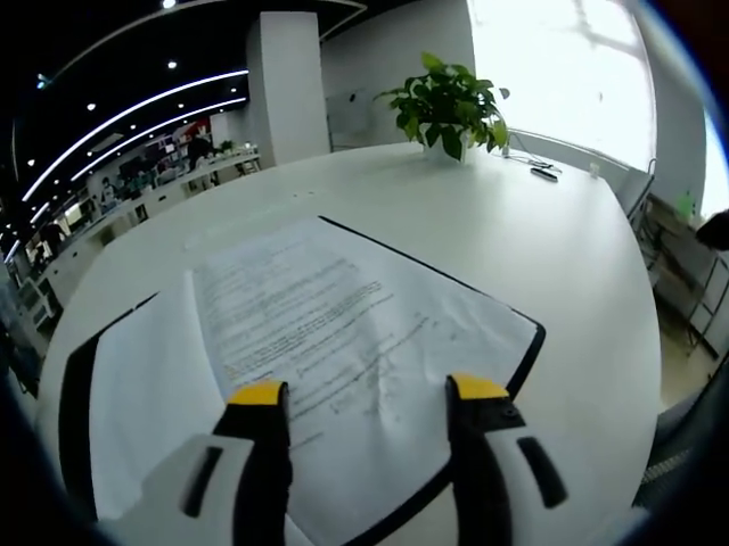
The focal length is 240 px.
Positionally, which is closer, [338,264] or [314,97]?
[338,264]

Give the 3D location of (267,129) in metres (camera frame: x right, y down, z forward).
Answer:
(-1.116, -1.605, 2.159)

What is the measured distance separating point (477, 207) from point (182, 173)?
4351 millimetres

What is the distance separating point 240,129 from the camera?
5019mm

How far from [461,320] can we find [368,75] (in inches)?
134.14

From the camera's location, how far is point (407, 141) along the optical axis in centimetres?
248.2

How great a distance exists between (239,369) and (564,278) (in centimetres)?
30.2

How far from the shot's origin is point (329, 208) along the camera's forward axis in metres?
0.371

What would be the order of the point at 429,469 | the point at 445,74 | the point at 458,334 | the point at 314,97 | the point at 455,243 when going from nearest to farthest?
1. the point at 429,469
2. the point at 458,334
3. the point at 455,243
4. the point at 445,74
5. the point at 314,97

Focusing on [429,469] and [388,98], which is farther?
[388,98]

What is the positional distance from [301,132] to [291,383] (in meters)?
2.921

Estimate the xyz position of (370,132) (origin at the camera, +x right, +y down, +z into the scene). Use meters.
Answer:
(0.047, -1.833, 2.752)

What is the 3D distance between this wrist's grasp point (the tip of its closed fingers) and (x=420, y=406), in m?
0.027

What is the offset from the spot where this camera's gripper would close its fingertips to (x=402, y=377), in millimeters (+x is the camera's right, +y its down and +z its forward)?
(16, -2, 5)

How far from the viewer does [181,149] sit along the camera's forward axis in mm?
3118

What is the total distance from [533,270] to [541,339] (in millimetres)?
96

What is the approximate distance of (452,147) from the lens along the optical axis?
0.560 metres

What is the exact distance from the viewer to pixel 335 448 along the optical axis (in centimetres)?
9.0

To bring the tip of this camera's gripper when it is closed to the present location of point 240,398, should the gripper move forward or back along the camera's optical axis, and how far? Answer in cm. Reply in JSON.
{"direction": "back", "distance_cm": 3.6}

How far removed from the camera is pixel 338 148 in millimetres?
3292

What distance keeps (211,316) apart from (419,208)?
307 mm

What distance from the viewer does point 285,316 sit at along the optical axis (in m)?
0.166

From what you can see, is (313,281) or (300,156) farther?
(300,156)

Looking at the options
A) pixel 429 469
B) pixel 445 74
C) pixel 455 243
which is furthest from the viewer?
pixel 445 74

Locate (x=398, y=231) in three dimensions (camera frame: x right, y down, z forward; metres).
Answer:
(0.038, -0.050, 0.289)

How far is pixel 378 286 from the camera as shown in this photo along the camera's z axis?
0.186 meters

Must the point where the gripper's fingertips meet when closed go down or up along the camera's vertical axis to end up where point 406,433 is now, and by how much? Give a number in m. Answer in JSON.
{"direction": "down", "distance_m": 0.018}
